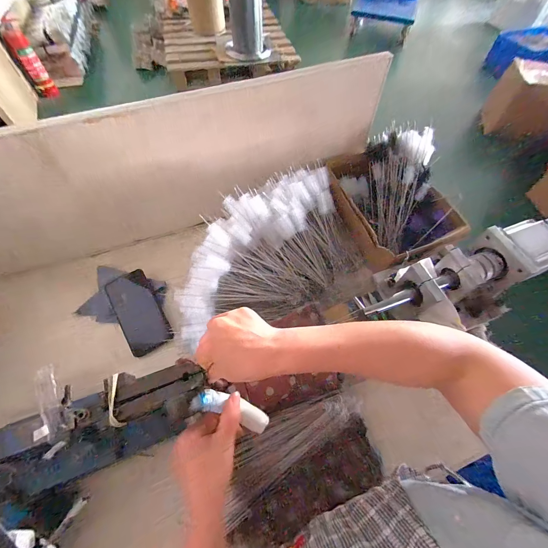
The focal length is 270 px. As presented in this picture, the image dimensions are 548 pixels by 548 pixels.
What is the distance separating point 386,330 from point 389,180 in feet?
1.429

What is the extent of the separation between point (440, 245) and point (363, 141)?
29.4cm

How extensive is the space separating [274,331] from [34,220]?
0.517m

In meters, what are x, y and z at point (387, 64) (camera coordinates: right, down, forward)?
(0.209, -0.386, 0.493)

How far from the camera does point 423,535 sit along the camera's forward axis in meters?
0.209

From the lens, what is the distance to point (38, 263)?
551 millimetres

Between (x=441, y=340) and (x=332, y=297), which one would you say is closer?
(x=441, y=340)

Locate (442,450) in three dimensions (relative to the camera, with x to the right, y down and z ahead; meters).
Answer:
(0.252, 0.263, 0.395)

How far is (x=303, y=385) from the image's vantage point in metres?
0.428

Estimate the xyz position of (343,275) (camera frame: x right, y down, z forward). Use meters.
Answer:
(0.146, 0.003, 0.556)

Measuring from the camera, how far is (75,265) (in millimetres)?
580

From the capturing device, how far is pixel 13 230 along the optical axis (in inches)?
19.59

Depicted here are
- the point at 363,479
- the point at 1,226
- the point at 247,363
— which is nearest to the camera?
the point at 247,363

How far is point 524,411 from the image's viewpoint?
7.98 inches

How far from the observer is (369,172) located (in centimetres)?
61.4

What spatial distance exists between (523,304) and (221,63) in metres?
2.781

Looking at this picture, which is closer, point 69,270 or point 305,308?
point 305,308

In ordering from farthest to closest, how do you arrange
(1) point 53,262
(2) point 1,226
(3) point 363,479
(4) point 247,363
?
(1) point 53,262 > (2) point 1,226 > (3) point 363,479 > (4) point 247,363

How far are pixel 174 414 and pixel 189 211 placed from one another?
1.560 feet

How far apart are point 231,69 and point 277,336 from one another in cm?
280.6

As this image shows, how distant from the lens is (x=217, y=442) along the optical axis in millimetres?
309

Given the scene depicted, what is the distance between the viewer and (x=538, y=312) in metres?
0.388
